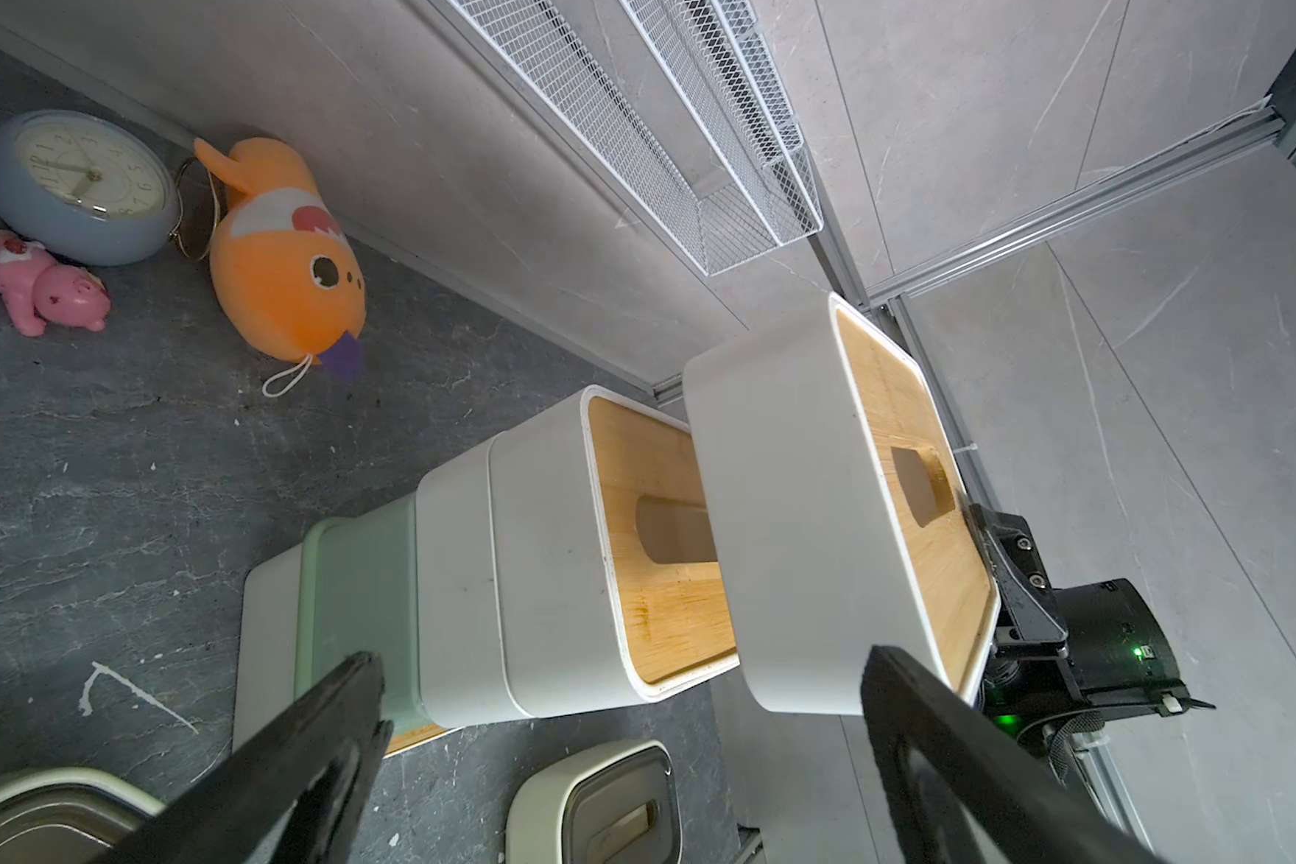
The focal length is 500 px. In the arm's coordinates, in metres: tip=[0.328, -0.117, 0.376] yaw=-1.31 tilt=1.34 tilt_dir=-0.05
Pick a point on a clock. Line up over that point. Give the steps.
Clock: at (78, 183)
Where the gripper would land: (117, 788)
Gap right in the image ≈ -0.171 m
Gap up in the image ≈ 0.273 m
Image right, in the arm's axes = (cos(yaw), sin(yaw)) = (cos(-1.31), sin(-1.31)) = (0.258, -0.966)
Image up, in the arm's axes = (-sin(yaw), cos(yaw)) = (0.966, 0.258)
Move = gap right × image right + gap up × image up = -0.171 × (0.258, -0.966) + 0.273 × (0.966, 0.258) = (0.220, 0.236) m
Goal = tip + move = (0.328, -0.117) + (0.220, 0.236) = (0.548, 0.119) m
Length of the move = √(0.220² + 0.236²) = 0.323 m
Lined up already (within 0.02 m)? 0.323 ≥ 0.02, so no
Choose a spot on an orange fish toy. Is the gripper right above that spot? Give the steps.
Orange fish toy: at (288, 262)
Where the gripper would land: (117, 788)
Gap right in the image ≈ -0.067 m, after correcting for the viewing angle (in raw pixels, the point is right of the landing spot)
Gap up in the image ≈ 0.278 m
Image right, in the arm's axes = (cos(yaw), sin(yaw)) = (cos(-1.31), sin(-1.31)) = (0.258, -0.966)
Image up, in the arm's axes = (-sin(yaw), cos(yaw)) = (0.966, 0.258)
Move = gap right × image right + gap up × image up = -0.067 × (0.258, -0.966) + 0.278 × (0.966, 0.258) = (0.251, 0.136) m
Goal = tip + move = (0.328, -0.117) + (0.251, 0.136) = (0.579, 0.019) m
Length of the move = √(0.251² + 0.136²) = 0.285 m
Lined up (within 0.02 m)? 0.285 ≥ 0.02, so no
